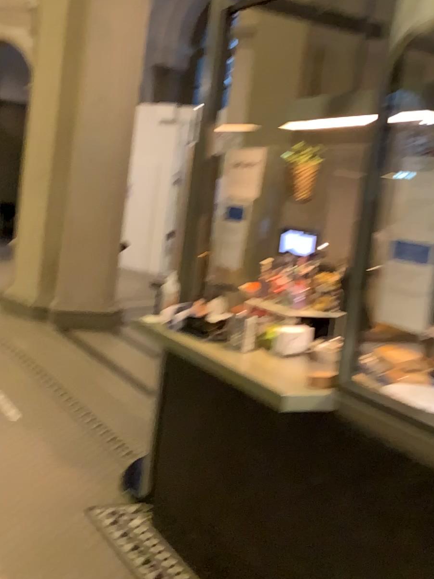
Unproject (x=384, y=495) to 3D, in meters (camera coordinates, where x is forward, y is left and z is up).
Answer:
(2.29, -0.48, -0.59)

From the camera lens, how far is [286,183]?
4361mm

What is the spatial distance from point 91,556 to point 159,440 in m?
0.60

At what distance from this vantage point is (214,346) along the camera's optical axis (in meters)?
3.02

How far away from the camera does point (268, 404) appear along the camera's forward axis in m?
2.54

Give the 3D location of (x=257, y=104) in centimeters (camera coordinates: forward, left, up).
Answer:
(448, -24, 108)

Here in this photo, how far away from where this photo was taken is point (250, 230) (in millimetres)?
4438

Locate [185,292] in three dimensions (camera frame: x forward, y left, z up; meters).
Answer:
(3.68, 0.15, -0.01)

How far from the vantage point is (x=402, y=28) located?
2432 millimetres

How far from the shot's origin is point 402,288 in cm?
240

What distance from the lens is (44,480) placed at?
13.2 feet

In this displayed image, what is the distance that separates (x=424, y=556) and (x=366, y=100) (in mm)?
2312

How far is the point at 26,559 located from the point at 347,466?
151 cm

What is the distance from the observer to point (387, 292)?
242 cm

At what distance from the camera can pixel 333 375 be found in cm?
272

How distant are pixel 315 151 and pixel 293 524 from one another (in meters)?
2.27
